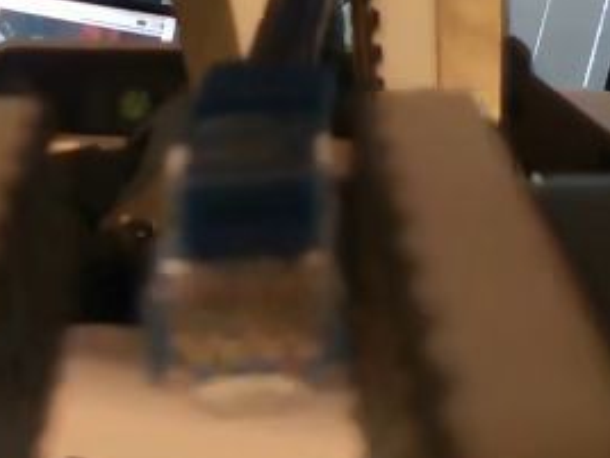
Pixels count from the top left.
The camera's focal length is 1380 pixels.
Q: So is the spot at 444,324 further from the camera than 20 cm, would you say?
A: No.
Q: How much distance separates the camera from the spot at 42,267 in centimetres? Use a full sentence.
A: Looking through the camera, the spot at 42,267 is about 9.8 cm away.
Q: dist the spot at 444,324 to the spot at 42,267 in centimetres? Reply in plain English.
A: Straight-line distance, the spot at 444,324 to the spot at 42,267: 3.4 cm.
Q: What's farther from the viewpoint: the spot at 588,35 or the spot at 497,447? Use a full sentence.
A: Depth comparison of the spot at 588,35 and the spot at 497,447: the farther is the spot at 588,35.
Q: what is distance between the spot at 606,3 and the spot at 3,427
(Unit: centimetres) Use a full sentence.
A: The estimated distance from the spot at 3,427 to the spot at 606,3 is 284.9 cm.
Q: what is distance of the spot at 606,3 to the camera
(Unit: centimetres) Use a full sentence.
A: The z-distance from the camera to the spot at 606,3 is 282.3 cm.
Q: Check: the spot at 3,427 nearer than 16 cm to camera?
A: Yes.
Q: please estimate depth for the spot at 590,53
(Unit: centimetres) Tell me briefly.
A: The depth of the spot at 590,53 is 282.2 cm.
